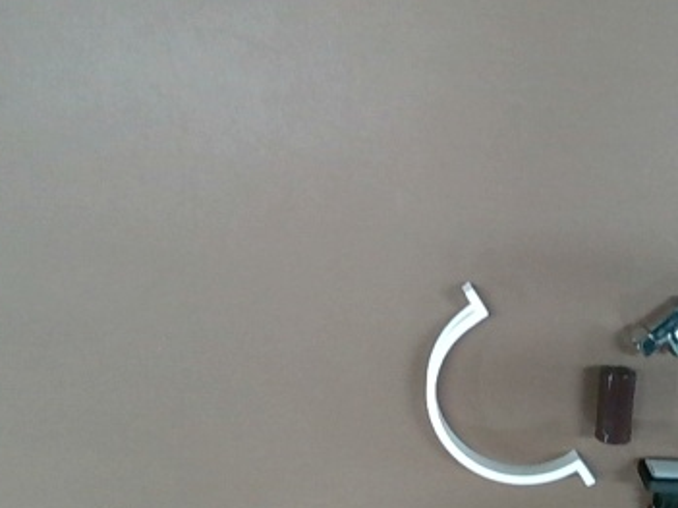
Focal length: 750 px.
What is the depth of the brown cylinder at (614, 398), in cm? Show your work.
Actual size ~ 6.5 cm
Edge pixels: (612, 443), (617, 366)
Apparent size = sqrt((617 - 612)**2 + (443 - 366)**2) = 77 px
Distance from the camera = focal length * actual size / apparent size = 750 * 6.5 / 77 = 63.3 cm
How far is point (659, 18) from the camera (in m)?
0.588
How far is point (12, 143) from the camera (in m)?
0.616
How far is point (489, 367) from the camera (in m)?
0.640
